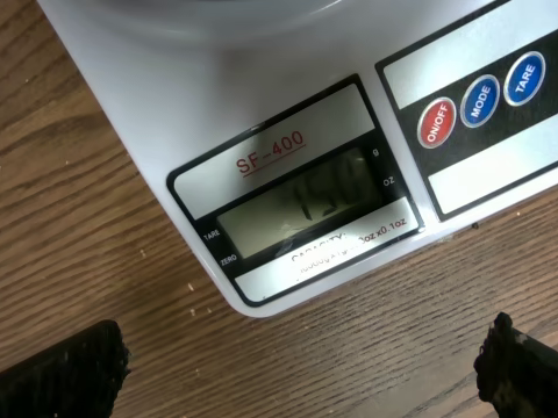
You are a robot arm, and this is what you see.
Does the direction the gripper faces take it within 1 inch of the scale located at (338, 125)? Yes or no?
no

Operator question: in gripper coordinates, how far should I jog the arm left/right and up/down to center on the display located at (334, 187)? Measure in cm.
0.8 centimetres right, 2.5 centimetres up

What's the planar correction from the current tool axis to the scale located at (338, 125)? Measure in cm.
0.9 centimetres right, 4.5 centimetres up

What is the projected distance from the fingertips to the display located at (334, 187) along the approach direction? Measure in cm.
roughly 4.2 centimetres

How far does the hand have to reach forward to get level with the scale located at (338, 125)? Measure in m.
roughly 0.044 metres

